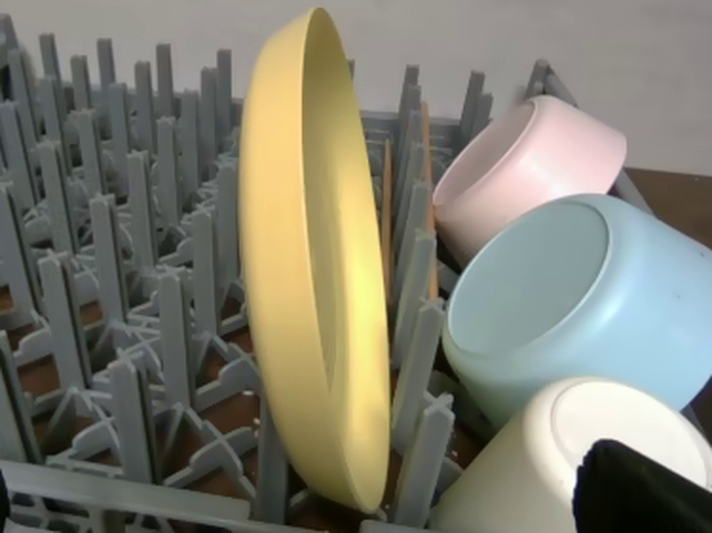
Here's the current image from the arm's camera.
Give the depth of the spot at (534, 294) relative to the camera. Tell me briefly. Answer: From the lens, the spot at (534, 294) is about 25.8cm away.
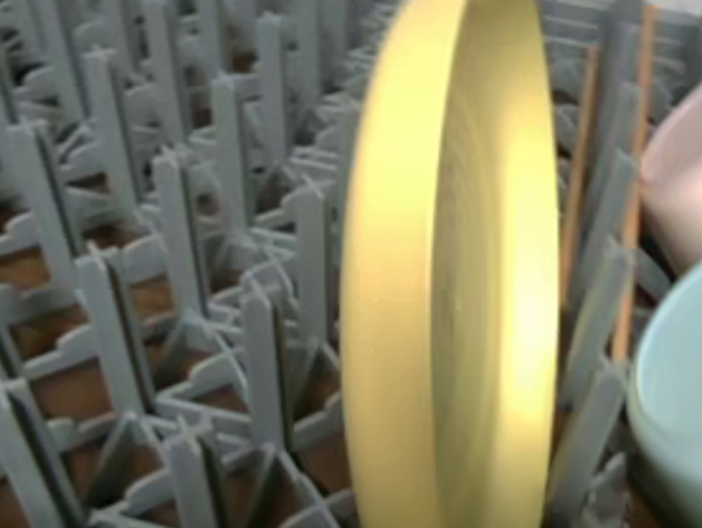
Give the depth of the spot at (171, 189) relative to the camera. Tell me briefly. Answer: From the lens, the spot at (171, 189) is about 30.4cm away.
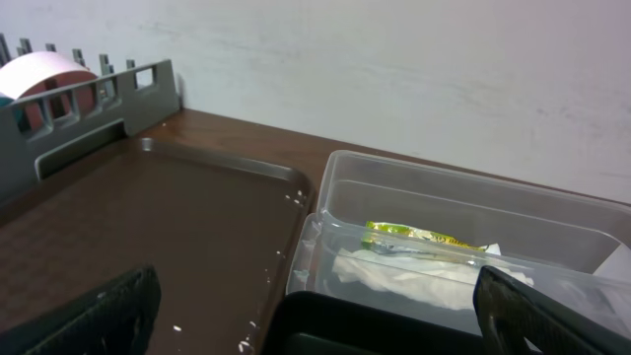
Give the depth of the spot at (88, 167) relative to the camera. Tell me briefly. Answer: From the lens, the spot at (88, 167) is about 40.7cm away.
